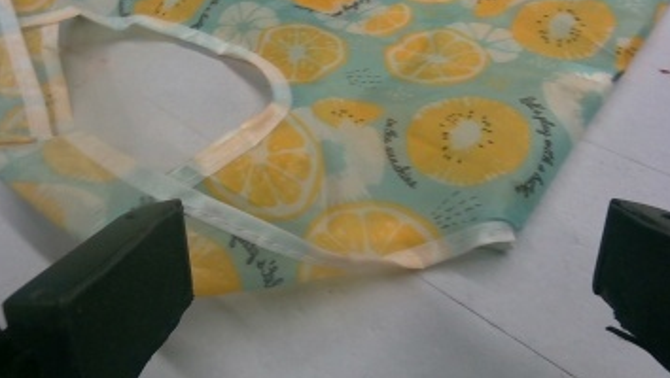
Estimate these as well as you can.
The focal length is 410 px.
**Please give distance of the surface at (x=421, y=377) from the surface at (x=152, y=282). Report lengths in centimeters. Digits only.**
9.2

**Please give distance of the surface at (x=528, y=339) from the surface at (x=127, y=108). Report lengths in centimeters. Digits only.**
21.6

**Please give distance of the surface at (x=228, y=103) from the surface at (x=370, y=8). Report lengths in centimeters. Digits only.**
9.8

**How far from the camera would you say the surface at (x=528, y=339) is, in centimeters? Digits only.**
13.1

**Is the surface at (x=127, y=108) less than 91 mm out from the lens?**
Nope.

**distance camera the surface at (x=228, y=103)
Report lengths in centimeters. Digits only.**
21.3

